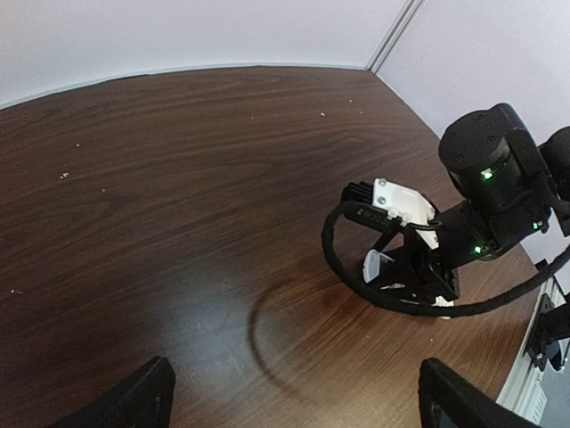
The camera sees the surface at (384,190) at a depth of 0.257 meters.
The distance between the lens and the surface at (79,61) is 0.339 meters.
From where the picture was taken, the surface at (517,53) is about 0.479 meters away.
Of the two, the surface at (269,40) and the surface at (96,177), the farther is the surface at (269,40).
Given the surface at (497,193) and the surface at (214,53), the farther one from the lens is the surface at (214,53).
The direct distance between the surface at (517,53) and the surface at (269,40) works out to 0.564 meters.
